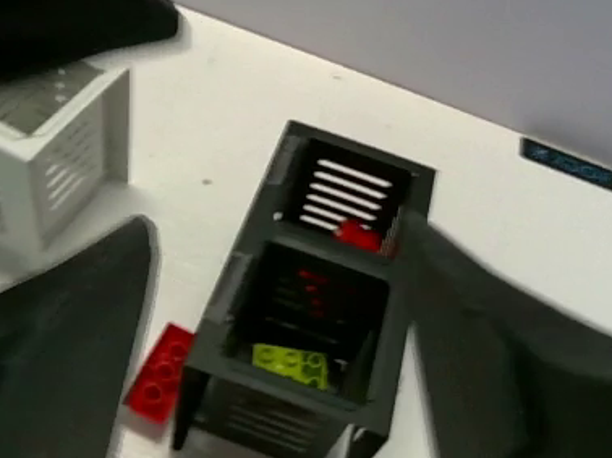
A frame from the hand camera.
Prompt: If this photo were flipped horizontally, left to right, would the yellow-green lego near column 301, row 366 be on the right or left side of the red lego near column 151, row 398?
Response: Left.

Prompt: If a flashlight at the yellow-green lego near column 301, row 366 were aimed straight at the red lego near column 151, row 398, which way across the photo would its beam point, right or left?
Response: Left.

